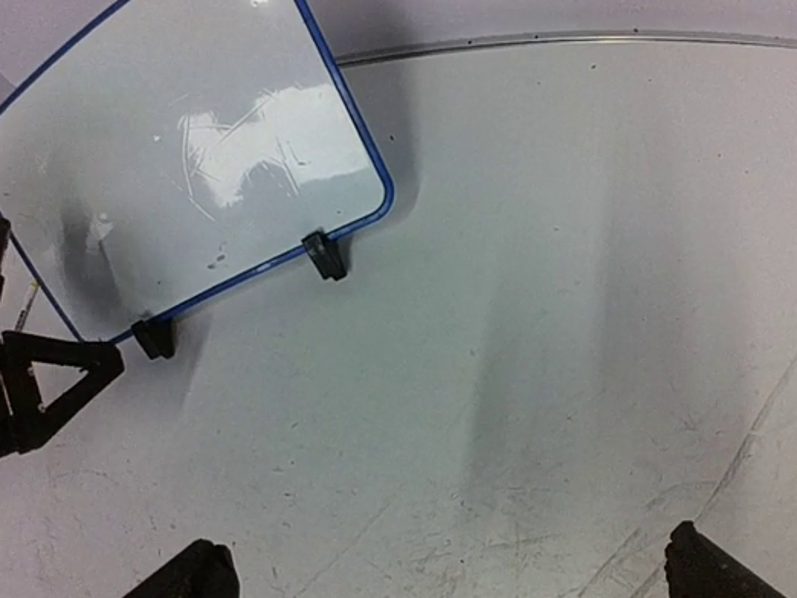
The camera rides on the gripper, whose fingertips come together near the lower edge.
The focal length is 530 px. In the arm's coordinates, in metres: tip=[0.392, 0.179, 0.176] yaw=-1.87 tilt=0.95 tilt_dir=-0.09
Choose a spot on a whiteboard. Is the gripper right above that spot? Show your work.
Whiteboard: pixel (190, 138)
Spot straight below the gripper: (545, 556)
Gap right in the picture ≈ -0.189 m
Gap up in the picture ≈ 0.235 m
Picture right, in the arm's axes = (cos(yaw), sin(yaw)) = (cos(-1.87), sin(-1.87)) = (-0.295, -0.956)
Picture up, in the arm's axes = (-sin(yaw), cos(yaw)) = (0.956, -0.295)
Move = gap right × picture right + gap up × picture up = -0.189 × (-0.295, -0.956) + 0.235 × (0.956, -0.295) = (0.280, 0.111) m
New position = tip + move = (0.392, 0.179) + (0.280, 0.111) = (0.672, 0.290) m
Length of the move = √(0.280² + 0.111²) = 0.301 m
Lined up (within 0.02 m)? 0.301 ≥ 0.02, so no
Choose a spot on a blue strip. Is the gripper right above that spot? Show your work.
Blue strip: pixel (342, 232)
Spot straight below the gripper: (545, 556)
Gap right in the picture ≈ -0.114 m
Gap up in the picture ≈ 0.198 m
Picture right, in the arm's axes = (cos(yaw), sin(yaw)) = (cos(-1.87), sin(-1.87)) = (-0.295, -0.956)
Picture up, in the arm's axes = (-sin(yaw), cos(yaw)) = (0.956, -0.295)
Move = gap right × picture right + gap up × picture up = -0.114 × (-0.295, -0.956) + 0.198 × (0.956, -0.295) = (0.223, 0.051) m
New position = tip + move = (0.392, 0.179) + (0.223, 0.051) = (0.615, 0.230) m
Length of the move = √(0.223² + 0.051²) = 0.229 m
Lined up (within 0.02 m)? 0.229 ≥ 0.02, so no
